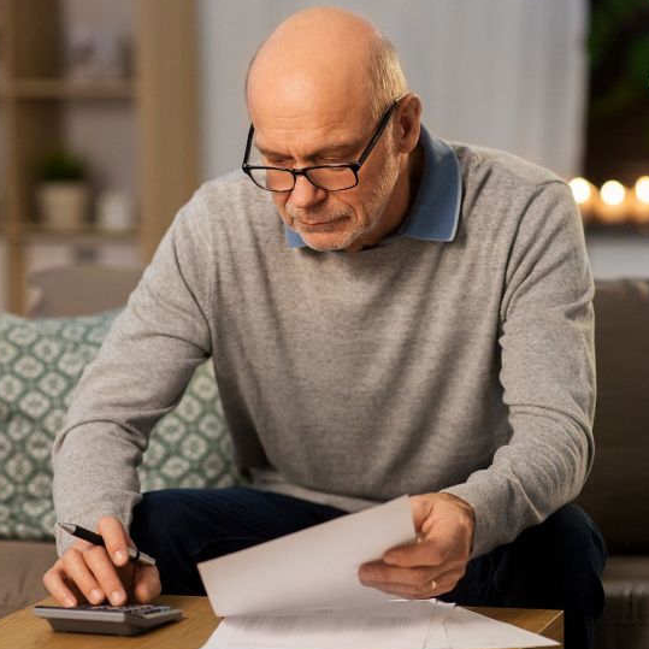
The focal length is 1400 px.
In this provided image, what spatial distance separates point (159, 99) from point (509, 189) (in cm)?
280

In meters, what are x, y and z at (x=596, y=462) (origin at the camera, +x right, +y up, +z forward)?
(0.42, -0.21, 2.17)

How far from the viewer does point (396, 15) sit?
4.40 m

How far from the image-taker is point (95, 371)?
171 centimetres

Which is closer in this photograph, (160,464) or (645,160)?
(160,464)

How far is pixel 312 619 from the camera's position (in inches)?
54.2

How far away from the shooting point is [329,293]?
5.84 ft

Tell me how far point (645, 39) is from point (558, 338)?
8.80ft

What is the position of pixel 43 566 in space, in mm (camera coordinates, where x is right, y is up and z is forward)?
(-411, -354, 2062)

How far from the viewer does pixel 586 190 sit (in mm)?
4073

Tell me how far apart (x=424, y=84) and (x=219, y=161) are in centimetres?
74

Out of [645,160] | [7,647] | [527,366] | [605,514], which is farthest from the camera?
[645,160]

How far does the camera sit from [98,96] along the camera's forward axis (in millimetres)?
4548

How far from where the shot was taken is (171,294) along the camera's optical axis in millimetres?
1785

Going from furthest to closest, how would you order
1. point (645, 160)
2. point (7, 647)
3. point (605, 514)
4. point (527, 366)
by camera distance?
point (645, 160)
point (605, 514)
point (527, 366)
point (7, 647)

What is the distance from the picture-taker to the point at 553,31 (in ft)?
13.9

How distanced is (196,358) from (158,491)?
0.20m

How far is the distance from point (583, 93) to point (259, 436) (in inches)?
103

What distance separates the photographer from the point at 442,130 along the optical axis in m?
4.36

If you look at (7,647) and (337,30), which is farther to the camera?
(337,30)

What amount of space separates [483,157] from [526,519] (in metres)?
0.56

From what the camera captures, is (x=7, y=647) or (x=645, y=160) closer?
(x=7, y=647)

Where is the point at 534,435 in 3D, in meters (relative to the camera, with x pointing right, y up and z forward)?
(0.23, -0.12, 1.52)
